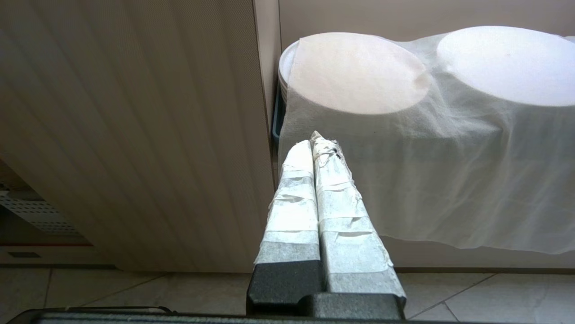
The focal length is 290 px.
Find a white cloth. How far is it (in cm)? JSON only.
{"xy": [426, 171], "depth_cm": 41.6}
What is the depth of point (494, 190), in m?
0.439
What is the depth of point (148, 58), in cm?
30.8
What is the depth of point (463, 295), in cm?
66.1
